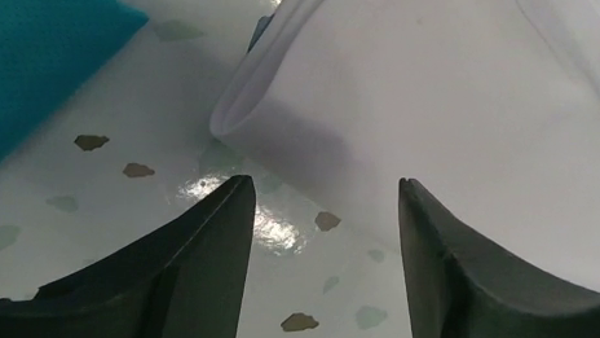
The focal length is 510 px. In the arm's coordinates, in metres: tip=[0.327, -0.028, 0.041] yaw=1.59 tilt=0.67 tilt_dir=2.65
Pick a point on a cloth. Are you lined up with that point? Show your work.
Cloth: pixel (23, 26)
Going straight down, the gripper lands at: (295, 153)
Offset right in the image ≈ -0.070 m
Offset up in the image ≈ 0.049 m
Image right, in the arm's axes = (cos(yaw), sin(yaw)) = (cos(1.59), sin(1.59)) = (-0.019, 1.000)
Image up, in the arm's axes = (-sin(yaw), cos(yaw)) = (-1.000, -0.019)
Move = offset right × image right + offset up × image up = -0.070 × (-0.019, 1.000) + 0.049 × (-1.000, -0.019) = (-0.048, -0.071) m
Target = tip + move = (0.327, -0.028) + (-0.048, -0.071) = (0.279, -0.099) m
Distance to move = √((-0.048)² + (-0.071)²) = 0.086 m
Lined up (within 0.02 m)? 0.086 ≥ 0.02, so no
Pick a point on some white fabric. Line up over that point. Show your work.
White fabric: pixel (555, 69)
Going straight down, the gripper lands at: (295, 153)
Offset right in the image ≈ 0.112 m
Offset up in the image ≈ 0.023 m
Image right, in the arm's axes = (cos(yaw), sin(yaw)) = (cos(1.59), sin(1.59)) = (-0.019, 1.000)
Image up, in the arm's axes = (-sin(yaw), cos(yaw)) = (-1.000, -0.019)
Move = offset right × image right + offset up × image up = 0.112 × (-0.019, 1.000) + 0.023 × (-1.000, -0.019) = (-0.025, 0.112) m
Target = tip + move = (0.327, -0.028) + (-0.025, 0.112) = (0.302, 0.084) m
Distance to move = √((-0.025)² + 0.112²) = 0.115 m
Already lined up (within 0.02 m)? 0.115 ≥ 0.02, so no
